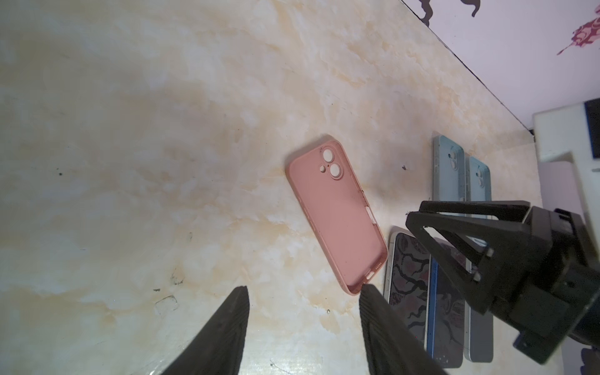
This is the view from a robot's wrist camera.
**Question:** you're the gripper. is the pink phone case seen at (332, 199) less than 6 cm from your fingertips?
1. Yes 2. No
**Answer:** 2

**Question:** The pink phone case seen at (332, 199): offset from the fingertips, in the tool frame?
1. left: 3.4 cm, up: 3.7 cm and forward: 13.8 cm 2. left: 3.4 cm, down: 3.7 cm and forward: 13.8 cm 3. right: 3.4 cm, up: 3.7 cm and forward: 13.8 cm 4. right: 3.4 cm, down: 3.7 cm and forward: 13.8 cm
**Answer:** 4

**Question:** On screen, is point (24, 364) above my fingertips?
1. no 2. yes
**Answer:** 1

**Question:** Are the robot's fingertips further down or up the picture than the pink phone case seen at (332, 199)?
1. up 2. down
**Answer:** 2

